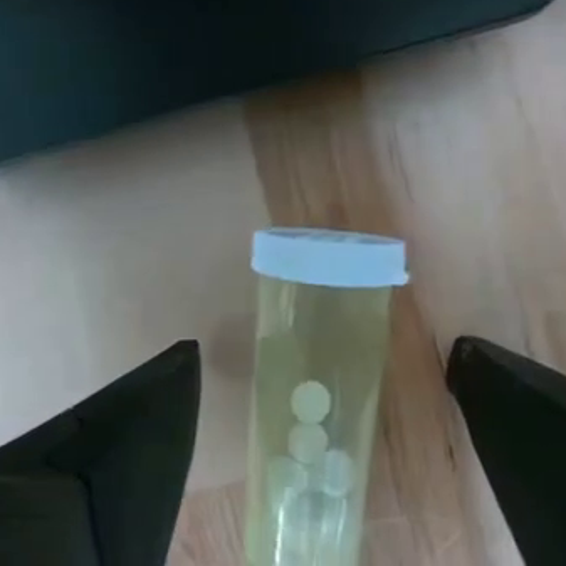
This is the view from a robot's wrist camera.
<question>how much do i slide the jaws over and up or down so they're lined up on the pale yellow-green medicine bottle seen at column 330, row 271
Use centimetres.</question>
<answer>0.2 cm left; 2.5 cm up</answer>
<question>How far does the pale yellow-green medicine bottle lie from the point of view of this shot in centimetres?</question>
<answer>around 8.7 cm</answer>
